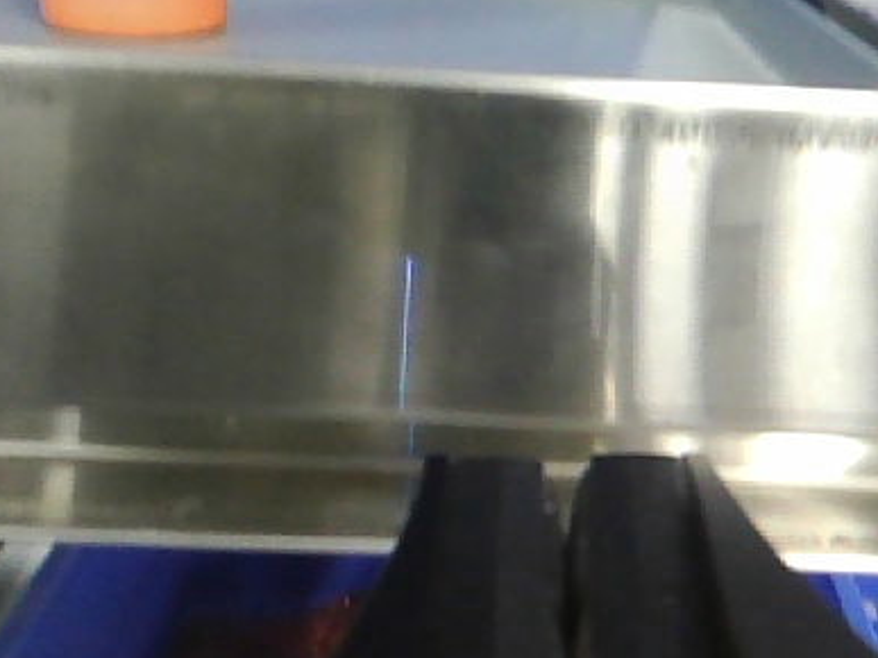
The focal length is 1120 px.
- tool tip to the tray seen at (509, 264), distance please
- 9 centimeters
